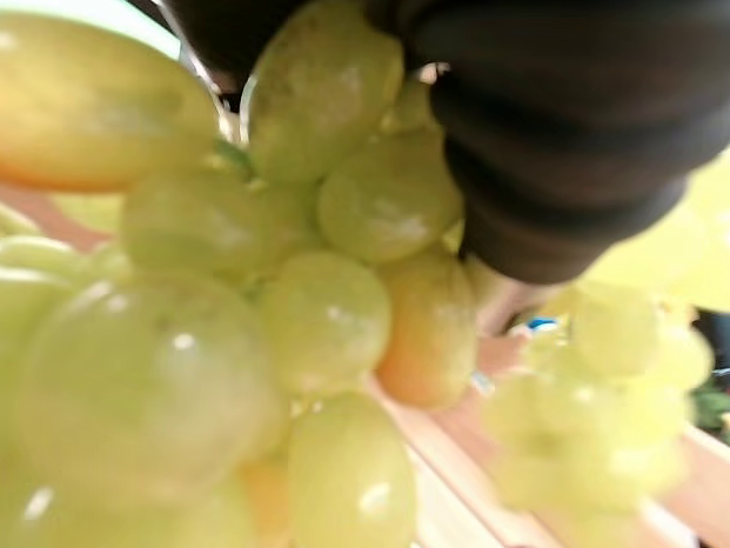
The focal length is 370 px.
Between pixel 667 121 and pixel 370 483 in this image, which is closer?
pixel 667 121

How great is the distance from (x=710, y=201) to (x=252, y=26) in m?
0.128

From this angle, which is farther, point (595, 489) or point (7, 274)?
point (595, 489)

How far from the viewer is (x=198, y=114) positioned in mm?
73

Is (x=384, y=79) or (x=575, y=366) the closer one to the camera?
(x=384, y=79)

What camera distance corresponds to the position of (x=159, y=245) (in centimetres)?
6.9

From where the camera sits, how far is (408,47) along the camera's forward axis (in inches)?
2.83

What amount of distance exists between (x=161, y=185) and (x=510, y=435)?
0.156 m

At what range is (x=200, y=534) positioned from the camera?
6.1cm

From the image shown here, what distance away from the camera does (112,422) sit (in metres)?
0.052

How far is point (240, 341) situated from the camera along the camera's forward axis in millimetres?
62

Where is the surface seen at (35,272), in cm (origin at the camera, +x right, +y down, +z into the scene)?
(-6.1, 0.0, 6.9)

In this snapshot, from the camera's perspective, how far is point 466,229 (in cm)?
7.6

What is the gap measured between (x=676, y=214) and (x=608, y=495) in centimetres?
11.1

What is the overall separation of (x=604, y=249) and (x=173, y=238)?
7.9cm

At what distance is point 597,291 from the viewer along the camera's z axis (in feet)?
0.403

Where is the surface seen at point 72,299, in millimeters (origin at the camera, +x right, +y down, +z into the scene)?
(-49, 4, 63)

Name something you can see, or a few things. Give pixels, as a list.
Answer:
- green grapes (256, 333)
